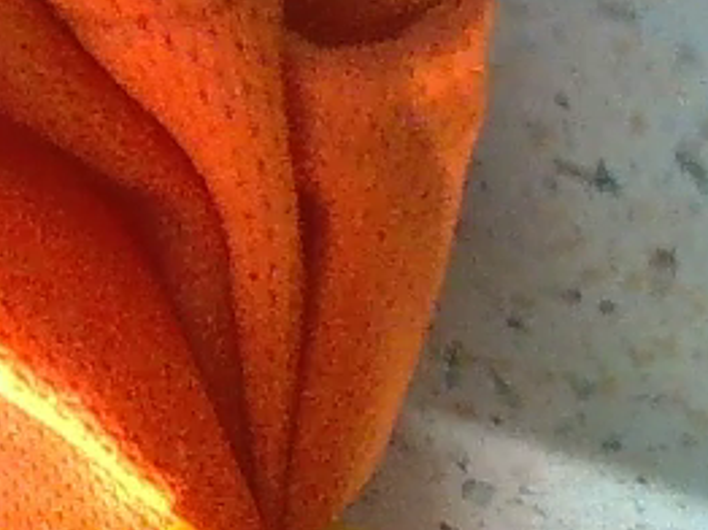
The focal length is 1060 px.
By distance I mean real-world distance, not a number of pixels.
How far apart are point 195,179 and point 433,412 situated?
1.40 inches

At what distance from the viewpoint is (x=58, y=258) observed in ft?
0.303

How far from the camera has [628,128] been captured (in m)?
0.084

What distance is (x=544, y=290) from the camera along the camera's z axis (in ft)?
0.312

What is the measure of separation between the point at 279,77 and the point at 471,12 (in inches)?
0.61

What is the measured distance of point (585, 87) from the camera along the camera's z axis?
0.084 metres

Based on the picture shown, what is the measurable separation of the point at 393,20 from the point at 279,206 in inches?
0.69

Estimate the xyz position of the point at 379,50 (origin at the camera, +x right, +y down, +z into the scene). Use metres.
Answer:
(0.002, -0.017, 0.081)

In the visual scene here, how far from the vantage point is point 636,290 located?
0.091 metres

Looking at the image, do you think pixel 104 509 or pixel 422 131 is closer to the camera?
pixel 422 131

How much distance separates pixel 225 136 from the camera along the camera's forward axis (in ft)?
0.275

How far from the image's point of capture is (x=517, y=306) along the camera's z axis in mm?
97

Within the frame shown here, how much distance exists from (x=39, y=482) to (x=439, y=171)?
0.061 metres

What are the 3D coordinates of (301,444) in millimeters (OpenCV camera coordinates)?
(-5, 16, 94)

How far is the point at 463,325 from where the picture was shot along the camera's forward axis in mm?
101

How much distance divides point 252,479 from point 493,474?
27 millimetres

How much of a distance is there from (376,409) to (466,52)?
1.31 inches

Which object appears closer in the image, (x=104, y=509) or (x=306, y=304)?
(x=306, y=304)

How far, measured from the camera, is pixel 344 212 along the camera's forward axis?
86 mm

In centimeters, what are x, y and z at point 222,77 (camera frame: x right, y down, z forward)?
(-1.0, -1.5, 8.2)
